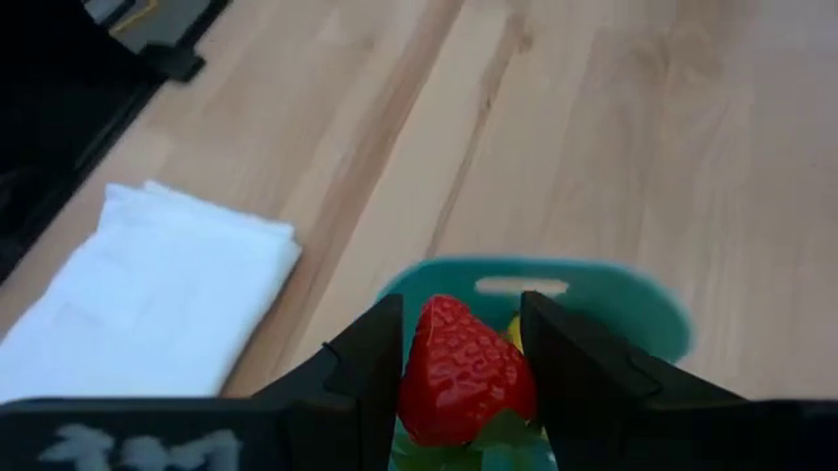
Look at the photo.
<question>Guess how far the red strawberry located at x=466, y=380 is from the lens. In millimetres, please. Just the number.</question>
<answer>84</answer>
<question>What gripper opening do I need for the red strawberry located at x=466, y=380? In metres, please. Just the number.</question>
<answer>0.025</answer>
